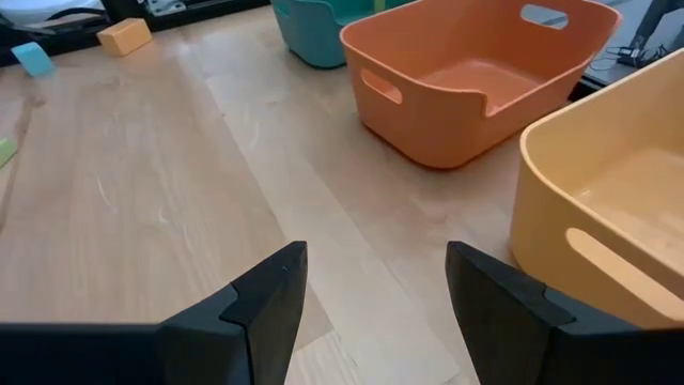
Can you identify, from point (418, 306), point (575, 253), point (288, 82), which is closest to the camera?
point (575, 253)

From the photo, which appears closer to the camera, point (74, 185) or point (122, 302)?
point (122, 302)

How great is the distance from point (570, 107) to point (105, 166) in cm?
35.9

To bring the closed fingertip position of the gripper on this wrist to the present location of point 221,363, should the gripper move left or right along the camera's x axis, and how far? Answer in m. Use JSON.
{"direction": "left", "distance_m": 0.029}

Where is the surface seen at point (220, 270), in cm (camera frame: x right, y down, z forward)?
(-8.0, 4.9, 22.5)

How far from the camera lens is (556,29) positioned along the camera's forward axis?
31.6cm

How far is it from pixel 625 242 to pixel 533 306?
94 millimetres

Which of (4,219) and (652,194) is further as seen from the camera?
(4,219)

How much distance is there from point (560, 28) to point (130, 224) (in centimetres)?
40.6

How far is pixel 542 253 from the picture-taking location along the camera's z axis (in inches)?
7.03

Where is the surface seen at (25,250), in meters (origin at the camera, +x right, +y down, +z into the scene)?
(-0.229, 0.040, 0.247)

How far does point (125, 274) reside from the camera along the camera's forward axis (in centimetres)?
22.7

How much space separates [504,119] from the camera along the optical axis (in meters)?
0.253

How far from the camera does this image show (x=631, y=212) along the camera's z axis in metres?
0.229

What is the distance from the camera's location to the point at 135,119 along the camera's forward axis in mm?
362

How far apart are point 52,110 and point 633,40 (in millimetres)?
2861

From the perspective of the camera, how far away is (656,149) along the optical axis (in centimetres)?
25.8

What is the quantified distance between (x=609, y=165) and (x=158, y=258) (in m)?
0.326

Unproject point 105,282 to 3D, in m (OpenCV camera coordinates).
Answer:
(-0.155, 0.057, 0.224)

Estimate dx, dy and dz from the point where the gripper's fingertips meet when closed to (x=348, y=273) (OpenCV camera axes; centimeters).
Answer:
(-0.7, 3.0, 10.7)

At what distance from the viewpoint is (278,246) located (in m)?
0.235

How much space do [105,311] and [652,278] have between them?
0.902 feet

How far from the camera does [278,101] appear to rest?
0.368m

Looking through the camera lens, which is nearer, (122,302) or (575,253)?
(575,253)

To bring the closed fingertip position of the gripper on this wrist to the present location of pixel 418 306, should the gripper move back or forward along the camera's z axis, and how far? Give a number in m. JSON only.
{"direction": "forward", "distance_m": 0.089}

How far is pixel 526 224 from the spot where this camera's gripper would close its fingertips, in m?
0.113

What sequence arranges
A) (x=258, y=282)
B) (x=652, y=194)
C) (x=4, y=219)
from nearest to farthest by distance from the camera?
(x=258, y=282) < (x=652, y=194) < (x=4, y=219)
